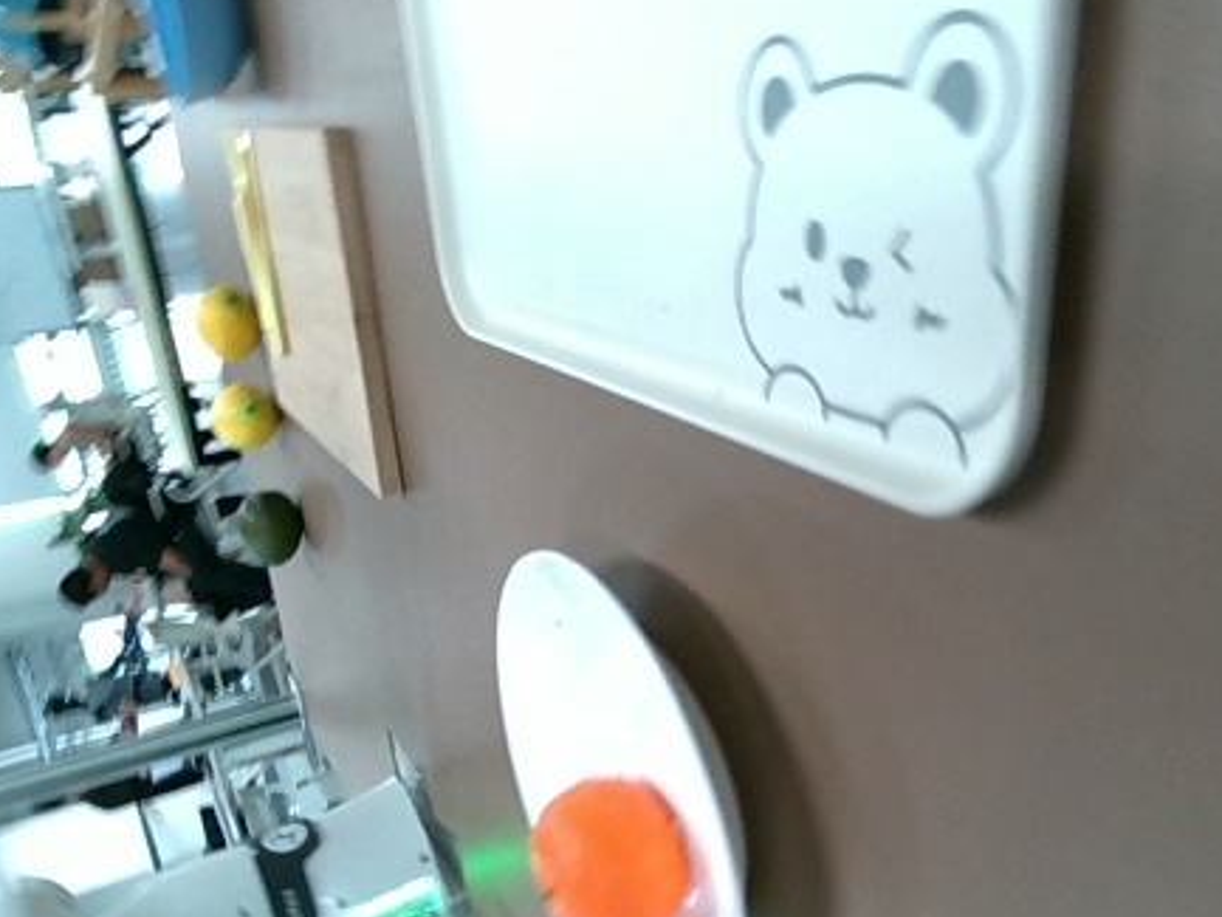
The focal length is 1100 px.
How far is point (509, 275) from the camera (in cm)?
48.8
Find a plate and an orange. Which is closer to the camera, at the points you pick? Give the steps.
Plate: pixel (594, 703), depth ≈ 51.0 cm
Orange: pixel (605, 850), depth ≈ 44.1 cm
Depths: 44.1 < 51.0
Answer: orange
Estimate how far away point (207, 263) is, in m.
1.25
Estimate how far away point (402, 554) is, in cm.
80.1
